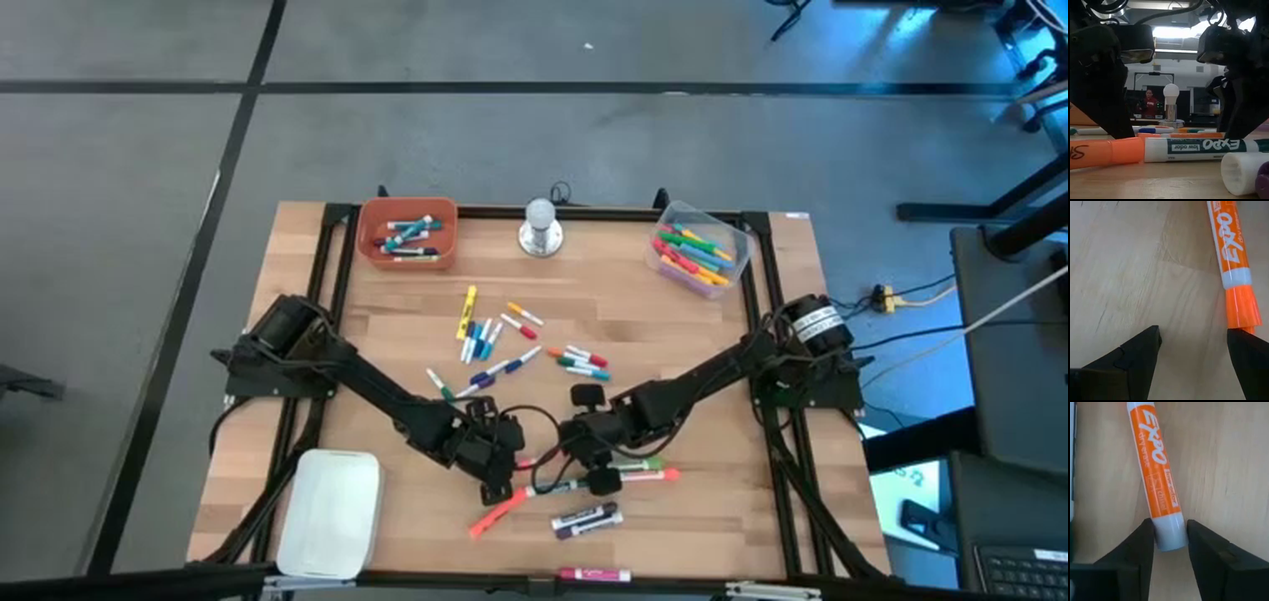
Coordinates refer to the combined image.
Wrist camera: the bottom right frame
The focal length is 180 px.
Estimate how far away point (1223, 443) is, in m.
0.115
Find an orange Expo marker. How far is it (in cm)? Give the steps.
Pixel: (1155, 485)
Edges: (1142, 477), (1170, 471)
Size in pixels = sqrt((1170 - 1142)^2 + (477 - 471)^2) = 29 px
True size: about 1.6 cm
Distance from the camera = focal length * true size / size in pixels = 180 * 1.6 / 29 = 9.9 cm
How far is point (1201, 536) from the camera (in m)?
0.083
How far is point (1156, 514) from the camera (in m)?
0.096
